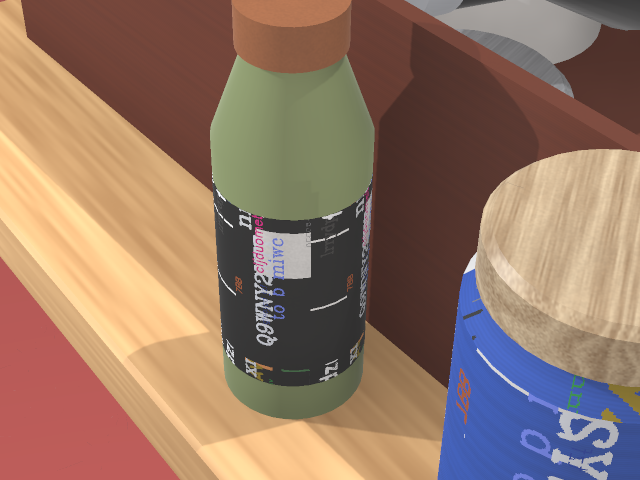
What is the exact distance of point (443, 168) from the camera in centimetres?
33.1

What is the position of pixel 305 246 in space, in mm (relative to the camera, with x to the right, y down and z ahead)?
(-4, 2, 322)

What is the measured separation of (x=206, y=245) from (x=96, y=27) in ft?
0.356

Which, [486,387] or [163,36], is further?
[163,36]

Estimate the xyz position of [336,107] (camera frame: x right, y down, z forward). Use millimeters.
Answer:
(4, -34, 304)

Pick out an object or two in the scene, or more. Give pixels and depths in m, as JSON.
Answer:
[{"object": "bottle", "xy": [292, 208], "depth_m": 0.313}]

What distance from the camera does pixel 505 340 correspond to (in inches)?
8.85

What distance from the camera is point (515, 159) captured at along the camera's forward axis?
1.002 ft

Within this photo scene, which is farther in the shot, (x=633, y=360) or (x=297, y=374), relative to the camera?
(x=297, y=374)

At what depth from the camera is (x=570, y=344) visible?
21.0cm

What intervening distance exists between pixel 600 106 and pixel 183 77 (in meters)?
0.177

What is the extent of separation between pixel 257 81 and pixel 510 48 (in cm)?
18.8

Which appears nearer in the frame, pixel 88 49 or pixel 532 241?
pixel 532 241

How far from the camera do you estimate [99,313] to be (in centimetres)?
40.2

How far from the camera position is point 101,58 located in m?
0.482

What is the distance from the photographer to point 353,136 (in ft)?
1.019

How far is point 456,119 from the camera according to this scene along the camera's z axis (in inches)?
12.50

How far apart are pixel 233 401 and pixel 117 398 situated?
55 millimetres
